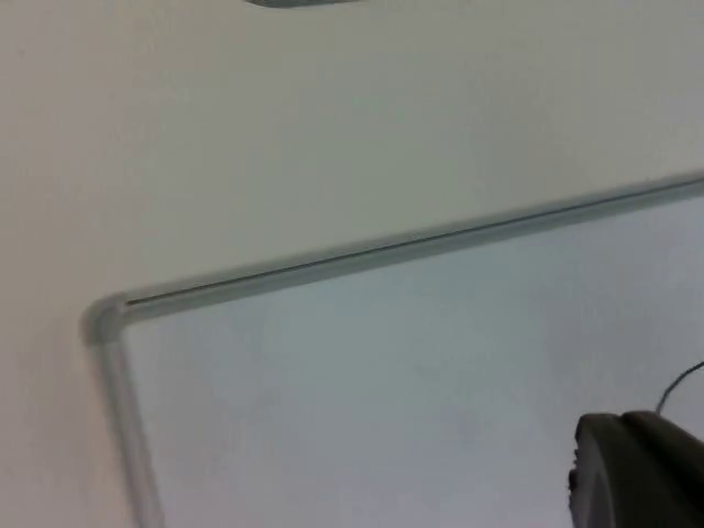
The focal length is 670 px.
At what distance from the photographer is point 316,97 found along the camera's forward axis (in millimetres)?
434

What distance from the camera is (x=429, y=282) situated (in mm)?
386

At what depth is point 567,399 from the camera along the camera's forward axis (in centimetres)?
37.0

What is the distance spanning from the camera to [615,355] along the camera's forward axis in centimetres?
38.6

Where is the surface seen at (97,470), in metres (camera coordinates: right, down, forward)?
(-0.121, 0.091, 0.318)

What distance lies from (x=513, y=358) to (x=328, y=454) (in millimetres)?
116

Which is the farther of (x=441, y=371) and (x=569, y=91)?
(x=569, y=91)

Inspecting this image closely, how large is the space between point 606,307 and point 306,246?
0.179 m

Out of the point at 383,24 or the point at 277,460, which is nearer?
the point at 277,460

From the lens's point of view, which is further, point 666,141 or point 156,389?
point 666,141

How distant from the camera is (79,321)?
1.136 feet

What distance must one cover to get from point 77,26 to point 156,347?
221 mm

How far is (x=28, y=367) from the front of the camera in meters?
0.333

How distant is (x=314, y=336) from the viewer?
36.1 centimetres

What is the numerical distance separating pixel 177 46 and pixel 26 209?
14.3 cm

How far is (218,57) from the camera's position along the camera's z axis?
0.435 meters

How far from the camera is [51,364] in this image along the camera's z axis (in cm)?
33.5

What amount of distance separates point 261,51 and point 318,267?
0.529 ft

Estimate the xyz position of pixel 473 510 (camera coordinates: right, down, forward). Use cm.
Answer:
(5.8, 11.6, 33.6)

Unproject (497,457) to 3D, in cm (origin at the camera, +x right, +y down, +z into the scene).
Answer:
(7.3, 9.3, 35.0)

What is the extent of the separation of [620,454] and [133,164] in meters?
0.347
